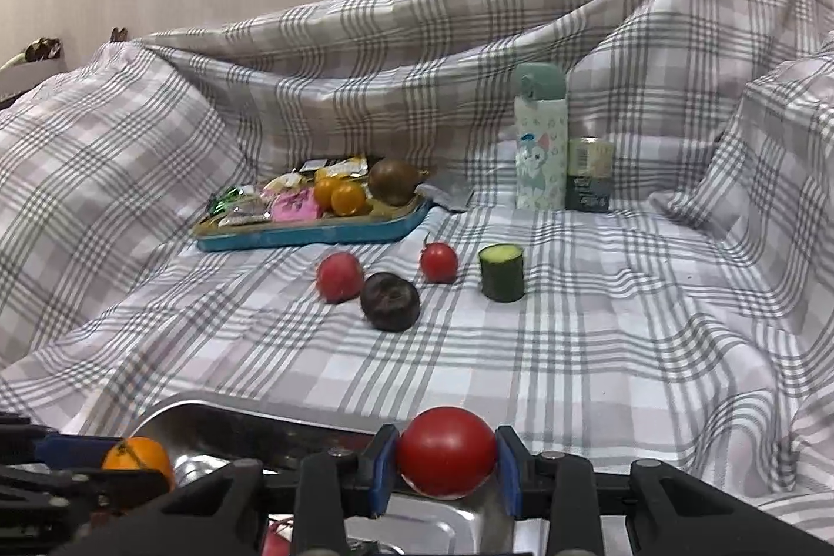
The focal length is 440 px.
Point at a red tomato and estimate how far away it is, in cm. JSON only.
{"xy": [446, 451], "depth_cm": 12.6}
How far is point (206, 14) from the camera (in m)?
0.51
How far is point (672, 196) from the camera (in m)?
0.50
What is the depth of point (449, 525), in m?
0.21
